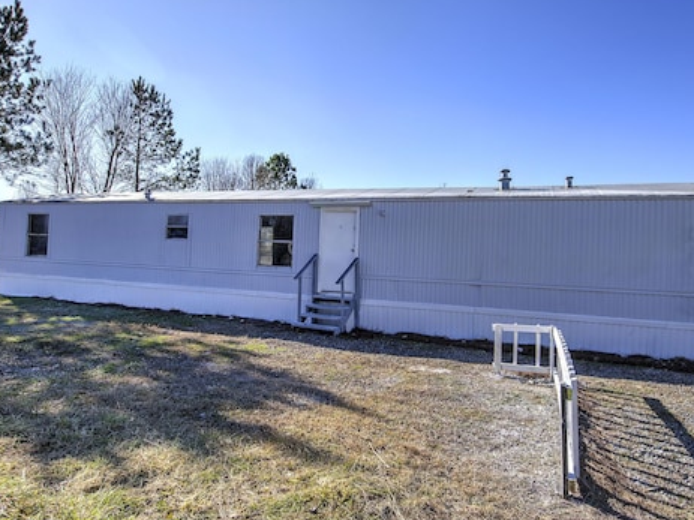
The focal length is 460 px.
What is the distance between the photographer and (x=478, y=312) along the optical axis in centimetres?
828

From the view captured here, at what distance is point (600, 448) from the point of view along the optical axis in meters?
3.69

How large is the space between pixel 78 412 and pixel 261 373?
2045 mm

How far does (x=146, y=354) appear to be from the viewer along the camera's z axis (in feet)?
22.0

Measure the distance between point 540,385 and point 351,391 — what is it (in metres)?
2.33

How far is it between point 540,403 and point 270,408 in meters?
2.79

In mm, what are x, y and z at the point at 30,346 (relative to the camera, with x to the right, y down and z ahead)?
(-4509, 1239, 6956)

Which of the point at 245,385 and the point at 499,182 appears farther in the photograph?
the point at 499,182

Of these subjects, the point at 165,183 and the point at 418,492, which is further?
the point at 165,183

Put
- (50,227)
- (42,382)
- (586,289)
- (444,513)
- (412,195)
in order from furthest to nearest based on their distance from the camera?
(50,227) > (412,195) > (586,289) > (42,382) > (444,513)

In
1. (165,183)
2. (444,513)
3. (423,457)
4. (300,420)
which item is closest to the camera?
(444,513)

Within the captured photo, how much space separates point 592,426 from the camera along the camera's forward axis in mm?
4222

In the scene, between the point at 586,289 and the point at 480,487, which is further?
the point at 586,289

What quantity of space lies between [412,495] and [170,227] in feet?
31.8

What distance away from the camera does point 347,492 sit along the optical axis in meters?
2.91

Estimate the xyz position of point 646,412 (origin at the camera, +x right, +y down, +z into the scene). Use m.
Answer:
(3.08, 1.57, 4.62)

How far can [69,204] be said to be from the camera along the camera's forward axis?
12.3 meters

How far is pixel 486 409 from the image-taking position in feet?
15.2

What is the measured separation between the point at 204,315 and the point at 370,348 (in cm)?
457

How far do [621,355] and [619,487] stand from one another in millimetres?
5001

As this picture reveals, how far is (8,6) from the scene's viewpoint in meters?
13.5

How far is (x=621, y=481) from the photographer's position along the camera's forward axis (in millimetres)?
3107

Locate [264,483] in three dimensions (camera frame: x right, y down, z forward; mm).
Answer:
(-515, 1417, 3016)
